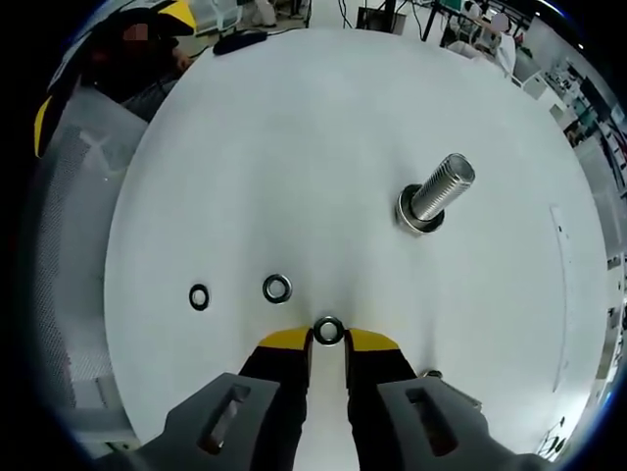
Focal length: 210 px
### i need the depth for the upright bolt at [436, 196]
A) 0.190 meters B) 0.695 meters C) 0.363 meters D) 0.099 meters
D

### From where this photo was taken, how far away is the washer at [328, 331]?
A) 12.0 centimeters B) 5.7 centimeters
A

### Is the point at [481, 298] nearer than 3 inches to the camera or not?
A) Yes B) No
B

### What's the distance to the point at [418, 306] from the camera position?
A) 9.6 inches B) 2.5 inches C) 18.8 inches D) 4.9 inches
D

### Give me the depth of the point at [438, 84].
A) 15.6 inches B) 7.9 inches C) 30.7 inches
B

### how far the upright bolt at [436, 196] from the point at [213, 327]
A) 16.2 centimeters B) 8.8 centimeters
A

